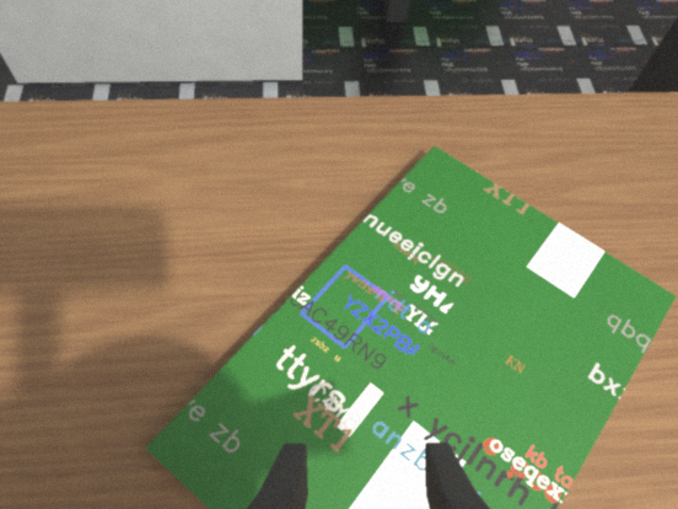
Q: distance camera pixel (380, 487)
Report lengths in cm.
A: 24.1 centimetres
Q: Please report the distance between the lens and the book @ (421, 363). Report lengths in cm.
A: 27.0 centimetres
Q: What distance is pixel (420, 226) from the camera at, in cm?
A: 30.9 centimetres
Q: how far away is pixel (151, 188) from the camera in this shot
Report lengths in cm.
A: 33.3 centimetres
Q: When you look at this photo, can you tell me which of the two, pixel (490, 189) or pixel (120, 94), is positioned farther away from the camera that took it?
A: Pixel (120, 94)
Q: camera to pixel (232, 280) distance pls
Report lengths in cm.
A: 30.6 centimetres
